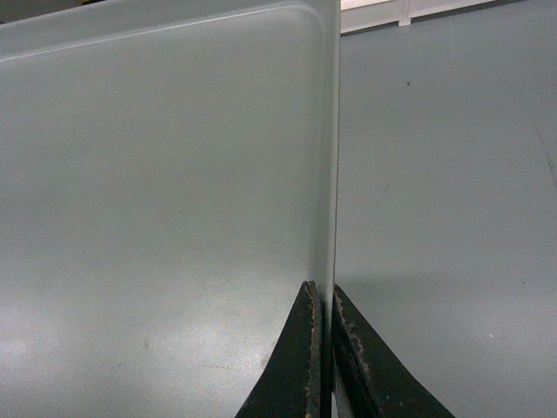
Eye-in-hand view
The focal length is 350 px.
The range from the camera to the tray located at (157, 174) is 14.2cm.
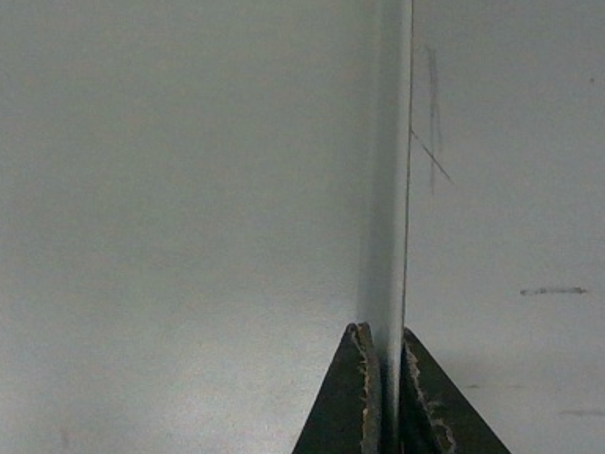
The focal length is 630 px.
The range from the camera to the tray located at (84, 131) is 14.7cm.
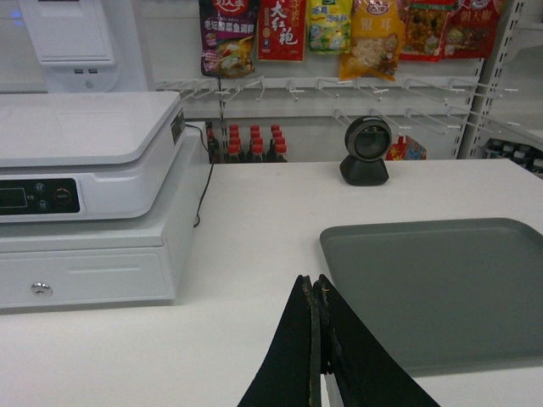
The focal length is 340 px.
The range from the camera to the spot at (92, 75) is 60.6cm.
